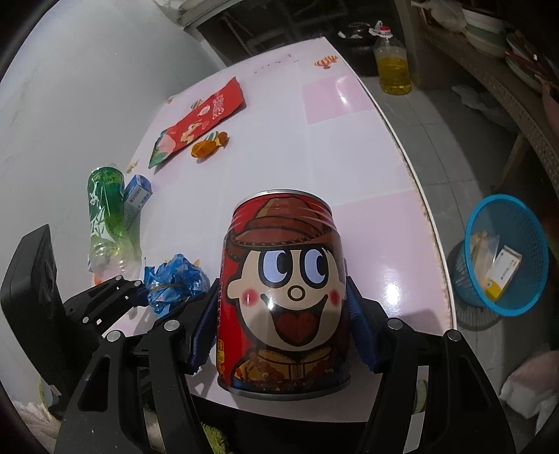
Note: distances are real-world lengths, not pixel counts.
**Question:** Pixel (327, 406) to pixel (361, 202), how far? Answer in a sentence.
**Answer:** The vector from pixel (327, 406) to pixel (361, 202) has a length of 13.7 cm.

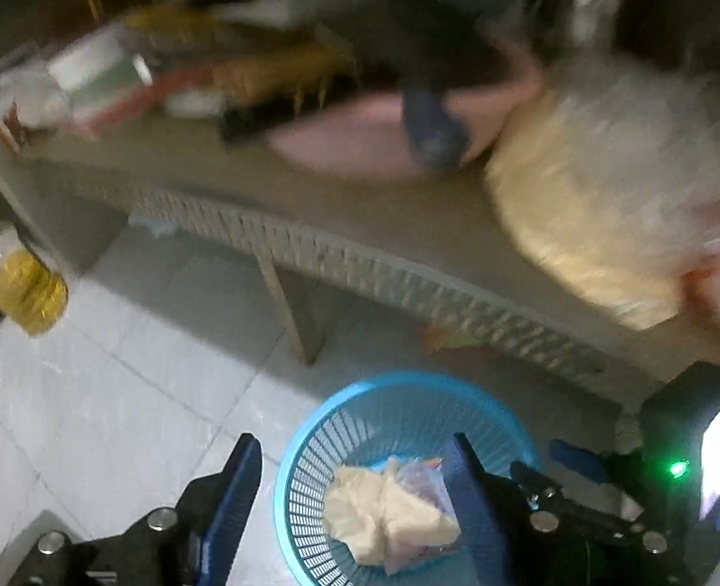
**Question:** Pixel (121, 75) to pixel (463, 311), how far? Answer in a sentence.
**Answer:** The vector from pixel (121, 75) to pixel (463, 311) has a length of 46.3 cm.

